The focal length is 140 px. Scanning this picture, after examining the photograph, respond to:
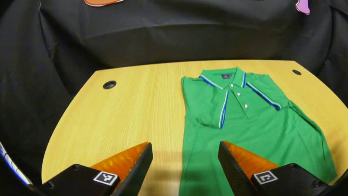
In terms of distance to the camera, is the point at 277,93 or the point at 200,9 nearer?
the point at 277,93

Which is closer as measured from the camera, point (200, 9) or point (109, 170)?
point (109, 170)

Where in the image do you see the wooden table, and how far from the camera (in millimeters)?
(120,118), 313 millimeters

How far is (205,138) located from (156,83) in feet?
0.874

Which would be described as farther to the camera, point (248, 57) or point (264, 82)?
point (248, 57)

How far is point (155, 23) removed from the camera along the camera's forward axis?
44.1cm

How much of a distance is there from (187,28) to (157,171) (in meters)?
0.524

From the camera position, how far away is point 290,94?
0.323 meters

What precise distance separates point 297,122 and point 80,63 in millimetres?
846

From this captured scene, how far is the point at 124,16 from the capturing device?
1.336 feet

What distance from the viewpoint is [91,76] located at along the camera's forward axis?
1.721 ft

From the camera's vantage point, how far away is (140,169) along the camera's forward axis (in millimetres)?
103

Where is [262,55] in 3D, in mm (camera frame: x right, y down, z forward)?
(434, -237, 532)

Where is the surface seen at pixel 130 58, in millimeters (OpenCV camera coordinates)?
(-192, -188, 539)

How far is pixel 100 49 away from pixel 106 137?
0.432 m

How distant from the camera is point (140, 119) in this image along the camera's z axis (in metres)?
0.308

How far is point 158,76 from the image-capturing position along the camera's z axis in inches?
18.73

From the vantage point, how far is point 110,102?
1.230 ft

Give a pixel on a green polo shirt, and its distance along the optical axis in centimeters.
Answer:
(256, 135), 23.1 centimeters
